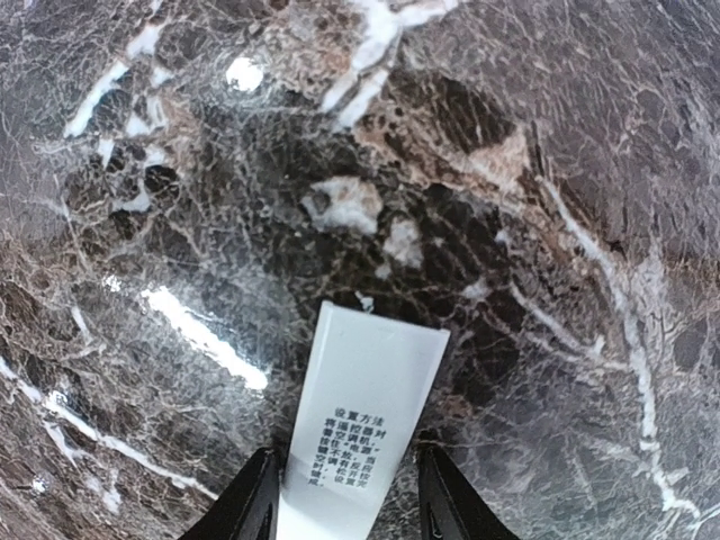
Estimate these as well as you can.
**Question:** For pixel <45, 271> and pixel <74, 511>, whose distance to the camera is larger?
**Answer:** Pixel <74, 511> is further.

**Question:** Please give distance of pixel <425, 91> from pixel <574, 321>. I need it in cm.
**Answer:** ~6.5 centimetres

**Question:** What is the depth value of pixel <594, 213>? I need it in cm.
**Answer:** Roughly 7.9 centimetres.

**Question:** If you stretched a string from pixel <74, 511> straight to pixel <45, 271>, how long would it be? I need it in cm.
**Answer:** Estimated: 10.7 centimetres.

